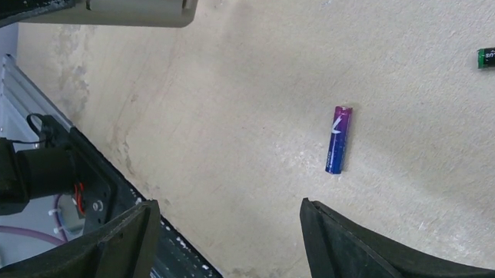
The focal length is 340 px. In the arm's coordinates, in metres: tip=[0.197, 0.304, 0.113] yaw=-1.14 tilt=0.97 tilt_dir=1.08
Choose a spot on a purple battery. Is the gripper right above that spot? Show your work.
Purple battery: at (342, 112)
Going straight down, the gripper lands at: (323, 172)
Error right in the image: about 0.011 m
Error up in the image: about 0.039 m
Image right, in the arm's axes = (cos(yaw), sin(yaw)) = (cos(-1.14), sin(-1.14)) = (0.418, -0.909)
Image up, in the arm's axes = (-sin(yaw), cos(yaw)) = (0.909, 0.418)
Move = error right * image right + error up * image up = 0.011 * (0.418, -0.909) + 0.039 * (0.909, 0.418) = (0.040, 0.006) m
New position = tip + move = (0.197, 0.304) + (0.040, 0.006) = (0.237, 0.310) m
Length of the move = sqrt(0.040^2 + 0.006^2) = 0.040 m
Lined up (within 0.02 m)? 0.040 >= 0.02, so no
